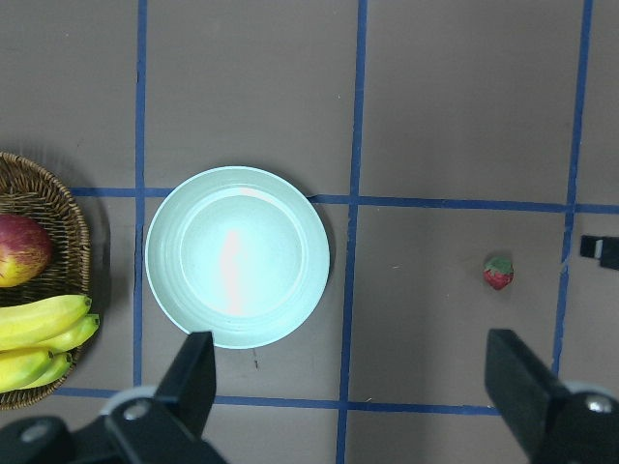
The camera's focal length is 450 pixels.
The spot at x=368, y=421 is how far from the spot at x=506, y=233? I need it in cm. Round it. Spell it out.
Twenty-seven centimetres.
Quick one: depth of the spot at x=368, y=421? I need it in cm. Round it. Spell it out.
Fifty-two centimetres.
Can you tell if the spot at x=223, y=127 is more than 100 centimetres away from the camera?
Nope.
How far does the camera sit from the spot at x=73, y=197? I need it in cm. Round it. Spell it out.
Forty-seven centimetres.
How long would a straight line from the spot at x=263, y=418 to the spot at x=336, y=14 be? I need it in cm. Round it. Spell it out.
Forty-six centimetres.
Quick one: depth of the spot at x=436, y=230? I need it in cm. Round it. Spell it out.
Fifty-one centimetres.
Between the spot at x=436, y=230 and the spot at x=223, y=127, what's the distance? I need it in cm. Round it. Spell it out.
Twenty-six centimetres.
